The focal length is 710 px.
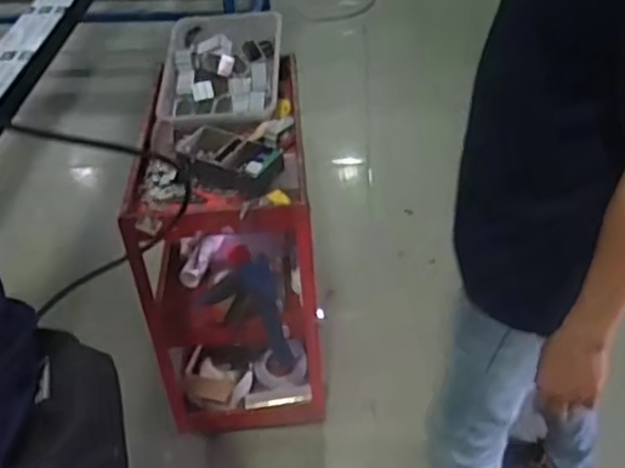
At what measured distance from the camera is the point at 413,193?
2.402m

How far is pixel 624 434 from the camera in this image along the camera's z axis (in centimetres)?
203.9

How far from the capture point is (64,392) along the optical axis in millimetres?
698

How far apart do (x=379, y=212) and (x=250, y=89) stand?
3.199 ft

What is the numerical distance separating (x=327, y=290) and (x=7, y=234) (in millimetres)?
1163

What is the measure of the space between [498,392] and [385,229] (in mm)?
1459

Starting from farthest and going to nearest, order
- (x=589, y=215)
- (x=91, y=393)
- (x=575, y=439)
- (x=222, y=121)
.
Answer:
(x=222, y=121) > (x=575, y=439) > (x=589, y=215) > (x=91, y=393)

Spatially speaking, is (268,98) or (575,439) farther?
(268,98)

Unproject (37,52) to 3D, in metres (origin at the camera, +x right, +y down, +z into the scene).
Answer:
(-0.598, -0.394, 1.557)

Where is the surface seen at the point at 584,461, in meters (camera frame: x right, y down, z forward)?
(0.567, 0.475, 1.458)

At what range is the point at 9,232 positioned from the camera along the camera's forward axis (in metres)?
2.516

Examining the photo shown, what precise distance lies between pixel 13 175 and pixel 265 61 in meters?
1.229

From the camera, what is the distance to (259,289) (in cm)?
139.5

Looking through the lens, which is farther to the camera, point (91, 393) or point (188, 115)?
point (188, 115)

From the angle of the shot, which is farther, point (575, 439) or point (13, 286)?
point (13, 286)

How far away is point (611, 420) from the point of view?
207.3cm

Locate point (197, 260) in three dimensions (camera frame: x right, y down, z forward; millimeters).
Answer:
(-275, 62, 1701)

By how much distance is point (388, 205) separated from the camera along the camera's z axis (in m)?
2.475

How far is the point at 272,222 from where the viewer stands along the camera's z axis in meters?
1.397

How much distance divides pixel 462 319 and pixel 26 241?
196.9cm

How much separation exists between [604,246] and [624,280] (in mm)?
47

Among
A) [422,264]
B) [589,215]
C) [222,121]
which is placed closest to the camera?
[589,215]

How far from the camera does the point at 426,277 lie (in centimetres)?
234.8
